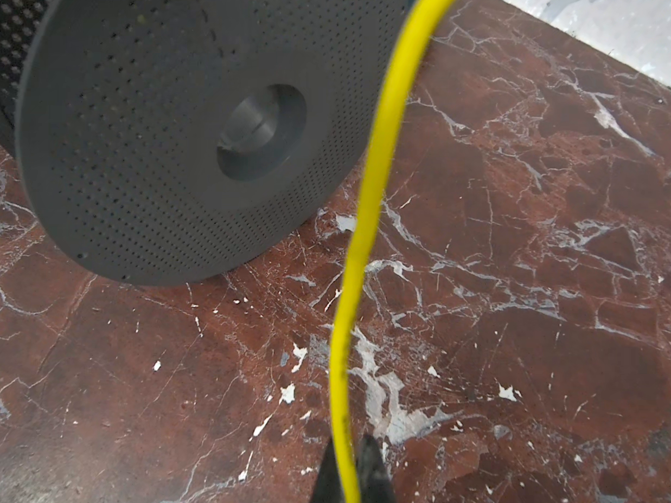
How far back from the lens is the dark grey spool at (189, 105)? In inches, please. 5.8 in
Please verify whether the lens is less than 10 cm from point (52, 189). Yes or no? no
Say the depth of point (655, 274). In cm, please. 28.6 cm
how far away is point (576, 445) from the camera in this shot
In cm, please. 22.8 cm
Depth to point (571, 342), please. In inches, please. 10.1 in
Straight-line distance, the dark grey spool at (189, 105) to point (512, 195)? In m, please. 0.267 m
